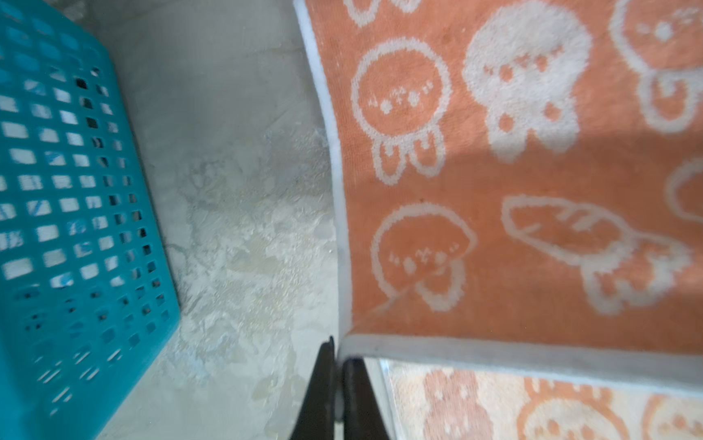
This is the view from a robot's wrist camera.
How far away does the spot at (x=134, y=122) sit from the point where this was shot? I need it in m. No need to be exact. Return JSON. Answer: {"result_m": 0.18}
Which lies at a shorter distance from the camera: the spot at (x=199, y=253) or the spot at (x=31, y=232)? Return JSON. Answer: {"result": "spot at (x=31, y=232)"}
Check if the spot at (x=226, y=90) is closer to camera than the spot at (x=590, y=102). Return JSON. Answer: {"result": false}
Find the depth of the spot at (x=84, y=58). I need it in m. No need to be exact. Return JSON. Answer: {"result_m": 0.15}
